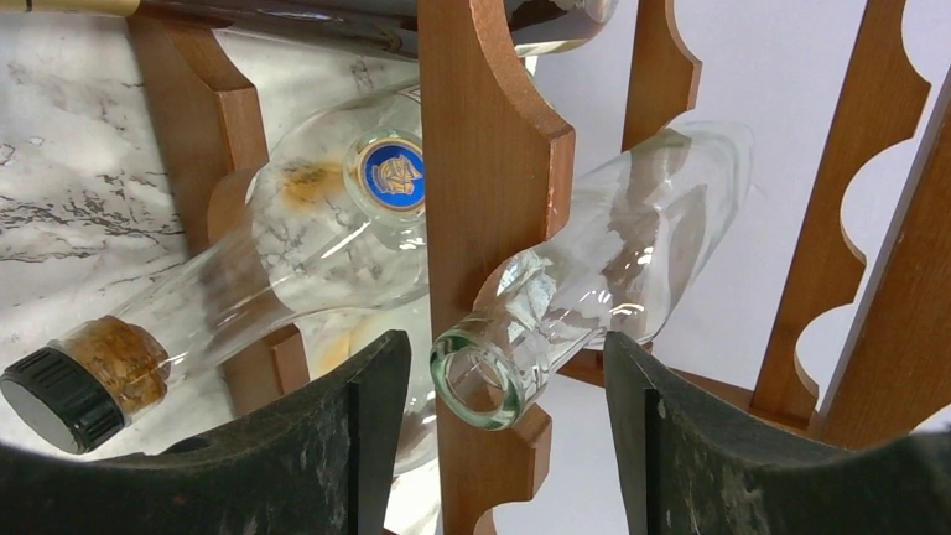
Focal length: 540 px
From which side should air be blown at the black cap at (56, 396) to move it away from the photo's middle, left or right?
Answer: right
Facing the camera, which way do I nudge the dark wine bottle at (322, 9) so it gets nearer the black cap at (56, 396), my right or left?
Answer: right
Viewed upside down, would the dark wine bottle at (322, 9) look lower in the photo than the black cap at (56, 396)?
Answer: yes
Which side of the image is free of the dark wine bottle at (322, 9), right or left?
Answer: right
